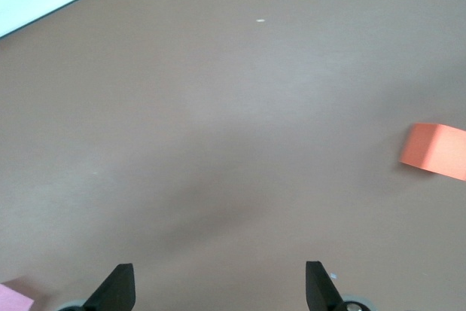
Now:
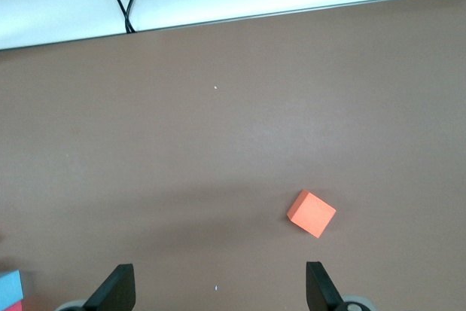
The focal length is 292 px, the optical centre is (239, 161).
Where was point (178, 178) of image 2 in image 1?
[246, 157]
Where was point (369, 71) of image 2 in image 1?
out of view
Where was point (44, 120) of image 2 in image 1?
[48, 137]
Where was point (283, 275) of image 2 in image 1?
[411, 235]
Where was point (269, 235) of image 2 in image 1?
[383, 193]
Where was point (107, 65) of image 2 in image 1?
[102, 36]
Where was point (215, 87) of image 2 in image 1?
[260, 20]
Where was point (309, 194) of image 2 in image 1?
[438, 126]
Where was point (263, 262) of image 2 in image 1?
[382, 228]
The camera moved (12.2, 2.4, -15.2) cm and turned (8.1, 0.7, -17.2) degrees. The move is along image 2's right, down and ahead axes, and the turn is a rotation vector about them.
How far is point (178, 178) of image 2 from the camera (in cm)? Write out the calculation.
Same point in image 1: (246, 157)
Lens distortion: small
With the camera's turn undone = (246, 157) rotated by (-8.1, -0.7, 17.2) degrees = (237, 200)
Parallax in x = 237 − 178 = 59 px
Pixels from centre = 237 − 239 = -2 px
Depth = (focal length × move right − pixels from centre × move ahead) / parallax = (292 × 12.2 − (-2) × (-15.2)) / 59 = (3562.4 − 30.4) / 59 = 3532 / 59 = 59.9 cm
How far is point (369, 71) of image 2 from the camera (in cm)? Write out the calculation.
Same point in image 1: out of view, so can't triangulate
Estimated depth ≈ 57.7 cm
